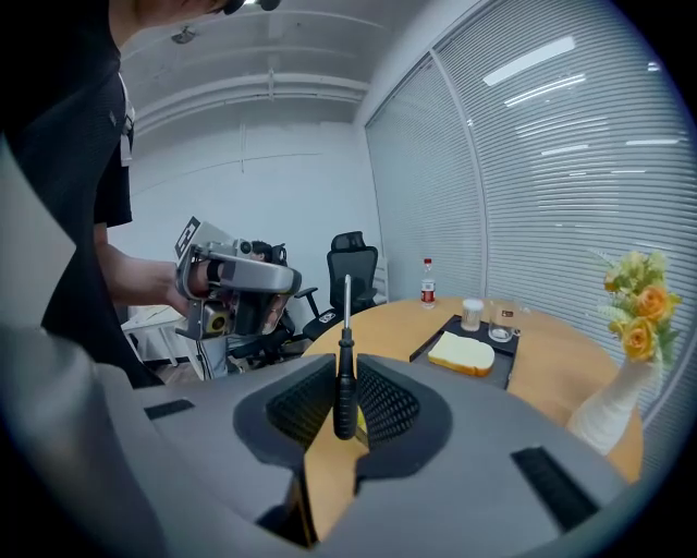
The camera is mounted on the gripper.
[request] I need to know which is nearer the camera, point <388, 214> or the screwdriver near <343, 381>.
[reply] the screwdriver near <343, 381>
